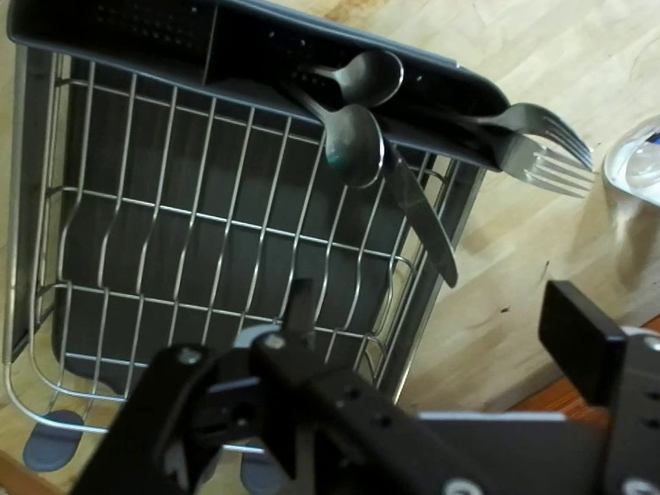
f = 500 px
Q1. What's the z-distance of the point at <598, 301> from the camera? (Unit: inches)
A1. ~22.4 inches

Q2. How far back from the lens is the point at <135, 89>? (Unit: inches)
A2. ~15.3 inches

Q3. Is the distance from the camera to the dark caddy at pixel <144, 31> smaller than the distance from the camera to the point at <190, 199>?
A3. yes

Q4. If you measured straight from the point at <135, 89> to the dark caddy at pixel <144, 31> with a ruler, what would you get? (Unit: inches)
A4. ~1.7 inches

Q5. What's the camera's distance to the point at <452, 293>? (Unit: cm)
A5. ~54.9 centimeters

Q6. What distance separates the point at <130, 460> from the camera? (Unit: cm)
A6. ~8.3 centimeters

